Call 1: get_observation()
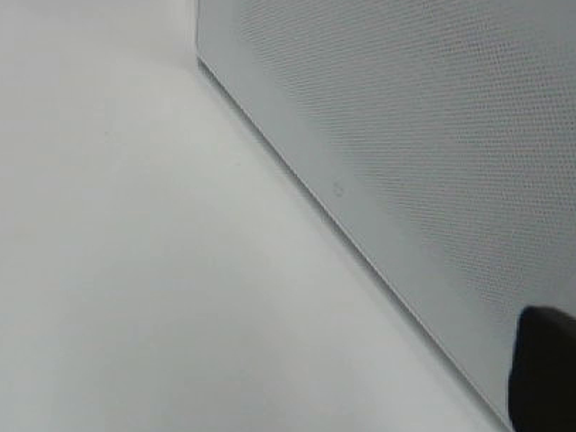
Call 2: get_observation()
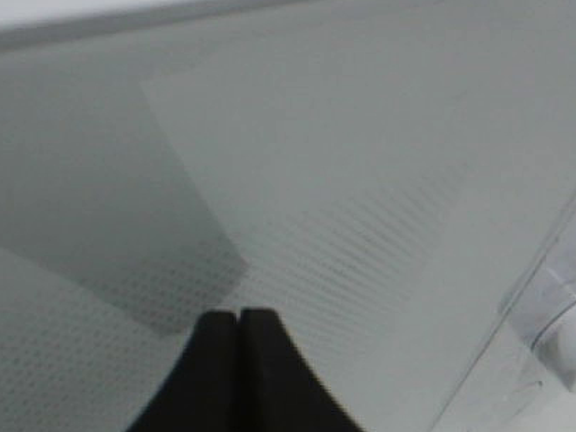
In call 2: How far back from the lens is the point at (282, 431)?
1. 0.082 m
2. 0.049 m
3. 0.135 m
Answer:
1
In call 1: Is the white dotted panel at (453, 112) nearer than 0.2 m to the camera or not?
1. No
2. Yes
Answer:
1
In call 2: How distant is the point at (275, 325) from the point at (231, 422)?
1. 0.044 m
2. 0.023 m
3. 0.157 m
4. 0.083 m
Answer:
2
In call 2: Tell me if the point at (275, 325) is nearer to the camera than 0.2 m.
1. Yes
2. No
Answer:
1
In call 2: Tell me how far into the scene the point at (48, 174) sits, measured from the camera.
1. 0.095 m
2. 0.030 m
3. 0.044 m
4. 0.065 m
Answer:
1
